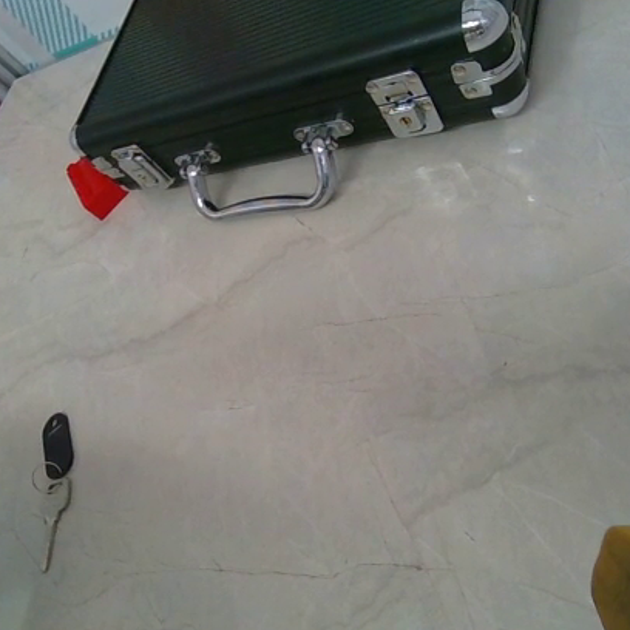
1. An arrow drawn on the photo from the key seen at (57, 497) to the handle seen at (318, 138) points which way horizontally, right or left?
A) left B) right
B
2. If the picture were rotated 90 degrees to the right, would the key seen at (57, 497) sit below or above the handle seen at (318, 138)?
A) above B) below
A
